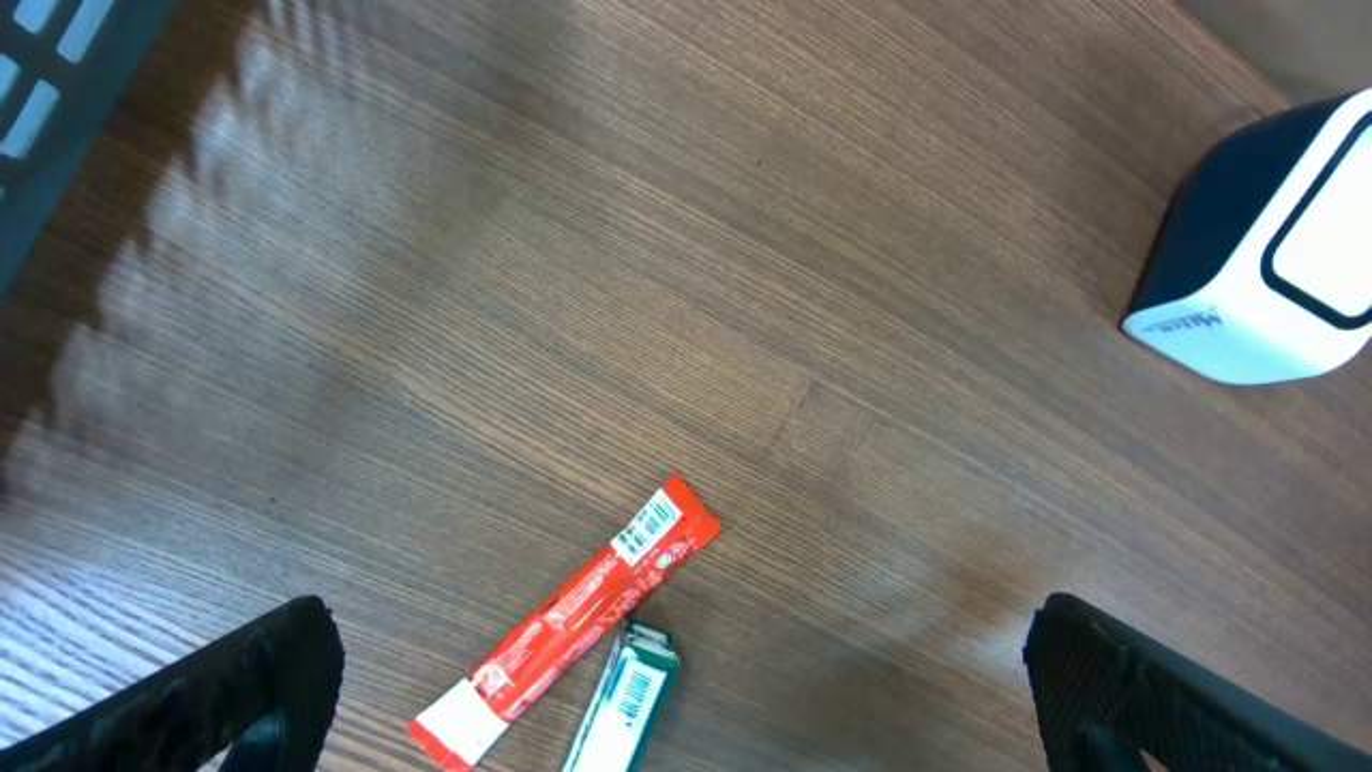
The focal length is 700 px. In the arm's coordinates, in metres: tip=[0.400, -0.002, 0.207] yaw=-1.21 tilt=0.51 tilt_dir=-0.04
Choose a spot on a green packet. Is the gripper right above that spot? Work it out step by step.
Green packet: pixel (639, 667)
Spot straight below the gripper: (578, 469)
Error right in the picture ≈ 0.023 m
Error up in the picture ≈ -0.078 m
Picture right, in the arm's axes = (cos(yaw), sin(yaw)) = (cos(-1.21), sin(-1.21)) = (0.353, -0.936)
Picture up, in the arm's axes = (-sin(yaw), cos(yaw)) = (0.936, 0.353)
Move = error right × picture right + error up × picture up = 0.023 × (0.353, -0.936) + (-0.078) × (0.936, 0.353) = (-0.065, -0.049) m
New position = tip + move = (0.400, -0.002) + (-0.065, -0.049) = (0.335, -0.051) m
Length of the move = √((-0.065)² + (-0.049)²) = 0.081 m
Lined up (within 0.02 m)? 0.081 ≥ 0.02, so no
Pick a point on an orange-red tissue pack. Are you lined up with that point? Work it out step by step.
Orange-red tissue pack: pixel (459, 728)
Spot straight below the gripper: (578, 469)
Error right in the picture ≈ -0.050 m
Error up in the picture ≈ -0.110 m
Picture right, in the arm's axes = (cos(yaw), sin(yaw)) = (cos(-1.21), sin(-1.21)) = (0.353, -0.936)
Picture up, in the arm's axes = (-sin(yaw), cos(yaw)) = (0.936, 0.353)
Move = error right × picture right + error up × picture up = -0.050 × (0.353, -0.936) + (-0.110) × (0.936, 0.353) = (-0.121, 0.008) m
New position = tip + move = (0.400, -0.002) + (-0.121, 0.008) = (0.279, 0.006) m
Length of the move = √((-0.121)² + 0.008²) = 0.121 m
Lined up (within 0.02 m)? 0.121 ≥ 0.02, so no
